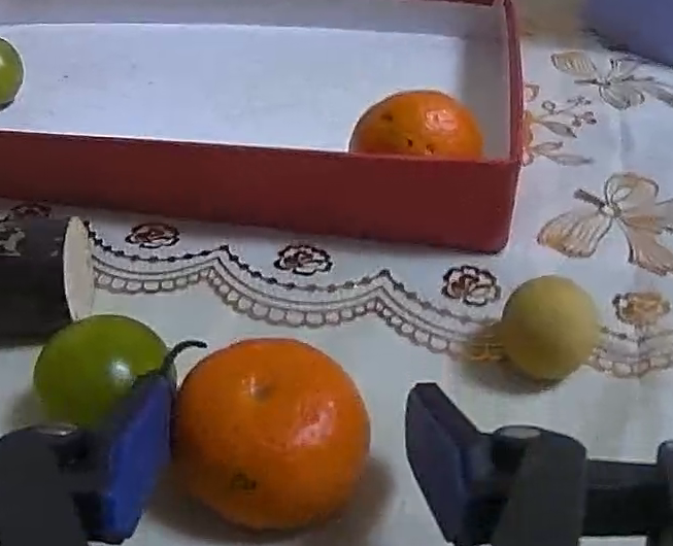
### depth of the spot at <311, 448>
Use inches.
6.1

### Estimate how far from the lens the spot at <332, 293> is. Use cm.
23.4

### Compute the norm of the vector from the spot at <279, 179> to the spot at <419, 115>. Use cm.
4.9

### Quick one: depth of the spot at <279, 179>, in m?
0.243

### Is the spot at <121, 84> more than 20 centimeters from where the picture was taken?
yep

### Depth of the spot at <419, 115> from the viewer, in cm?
24.0

